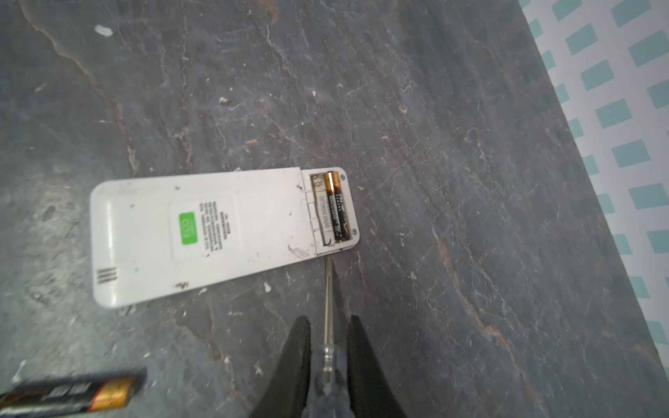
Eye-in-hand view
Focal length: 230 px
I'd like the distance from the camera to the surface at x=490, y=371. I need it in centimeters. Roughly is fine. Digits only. 20
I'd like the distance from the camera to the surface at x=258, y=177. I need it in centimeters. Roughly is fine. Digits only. 14
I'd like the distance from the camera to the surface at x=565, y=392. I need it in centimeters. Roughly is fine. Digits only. 22
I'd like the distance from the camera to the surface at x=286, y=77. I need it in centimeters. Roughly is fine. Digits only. 18
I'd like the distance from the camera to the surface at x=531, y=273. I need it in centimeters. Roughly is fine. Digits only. 25
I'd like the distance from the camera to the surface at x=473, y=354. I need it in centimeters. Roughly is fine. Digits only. 19
